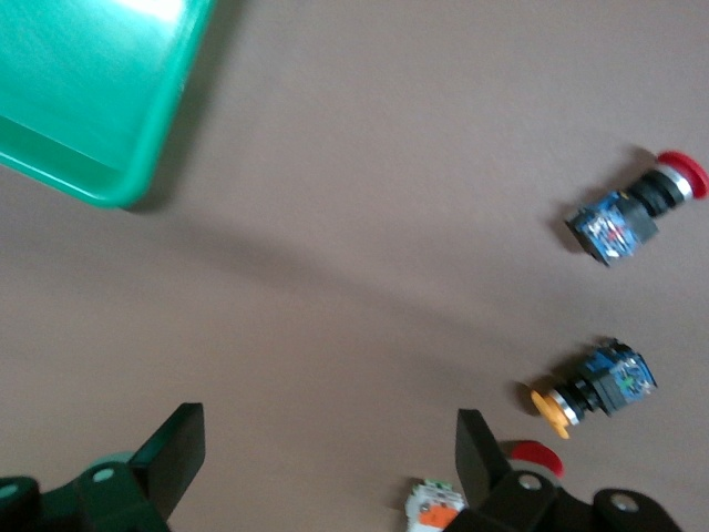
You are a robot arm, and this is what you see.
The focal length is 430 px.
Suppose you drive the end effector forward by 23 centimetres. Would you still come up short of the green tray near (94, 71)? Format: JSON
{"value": false}

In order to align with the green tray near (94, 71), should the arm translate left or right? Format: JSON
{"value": "left"}

